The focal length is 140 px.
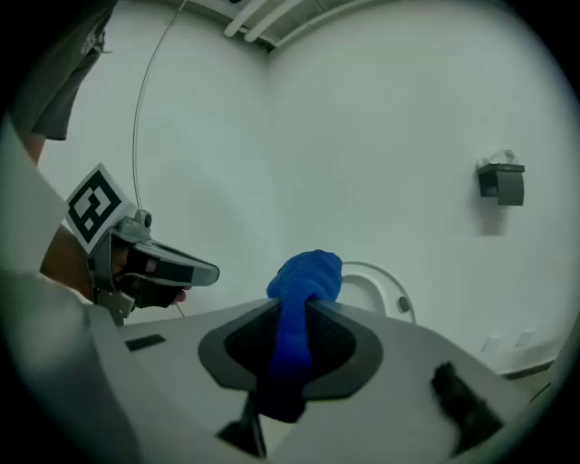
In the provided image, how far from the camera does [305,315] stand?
0.098 m

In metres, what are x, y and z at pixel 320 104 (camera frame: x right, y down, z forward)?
(0.158, -0.696, 0.588)

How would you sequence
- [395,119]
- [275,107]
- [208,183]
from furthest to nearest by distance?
1. [275,107]
2. [208,183]
3. [395,119]

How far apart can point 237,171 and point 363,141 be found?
2.172 feet

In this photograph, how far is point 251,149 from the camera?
2.522 feet

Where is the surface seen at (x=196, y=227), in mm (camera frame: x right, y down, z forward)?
(-453, -14, 574)

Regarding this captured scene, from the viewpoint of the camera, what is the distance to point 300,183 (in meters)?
0.740

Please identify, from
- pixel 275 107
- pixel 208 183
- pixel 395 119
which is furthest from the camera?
pixel 275 107

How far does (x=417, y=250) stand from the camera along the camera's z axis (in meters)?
0.417

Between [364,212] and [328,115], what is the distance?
53.5cm

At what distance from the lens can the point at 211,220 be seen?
0.627m

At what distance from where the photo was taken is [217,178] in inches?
25.15

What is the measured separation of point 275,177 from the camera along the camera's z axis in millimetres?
857

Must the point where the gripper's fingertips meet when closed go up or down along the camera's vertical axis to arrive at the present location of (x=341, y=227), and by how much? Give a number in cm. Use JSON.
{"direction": "up", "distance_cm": 6.6}

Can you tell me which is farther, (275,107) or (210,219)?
(275,107)

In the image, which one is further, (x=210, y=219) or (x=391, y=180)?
(x=210, y=219)

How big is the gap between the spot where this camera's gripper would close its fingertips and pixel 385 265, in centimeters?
57.1

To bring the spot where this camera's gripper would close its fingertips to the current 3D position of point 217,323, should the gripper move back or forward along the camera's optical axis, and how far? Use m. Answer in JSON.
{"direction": "back", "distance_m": 0.049}

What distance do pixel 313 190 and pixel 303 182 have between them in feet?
0.264

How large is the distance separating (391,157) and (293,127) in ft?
1.933

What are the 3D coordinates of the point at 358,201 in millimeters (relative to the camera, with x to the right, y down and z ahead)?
(291, -127, 557)

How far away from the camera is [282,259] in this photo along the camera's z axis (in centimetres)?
89.4

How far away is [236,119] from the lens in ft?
2.222

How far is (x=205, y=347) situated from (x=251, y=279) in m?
0.798

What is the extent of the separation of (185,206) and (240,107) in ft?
2.384

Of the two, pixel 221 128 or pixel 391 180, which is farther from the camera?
pixel 221 128

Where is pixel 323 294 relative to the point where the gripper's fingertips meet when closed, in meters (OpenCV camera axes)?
(0.034, 0.000, 0.001)
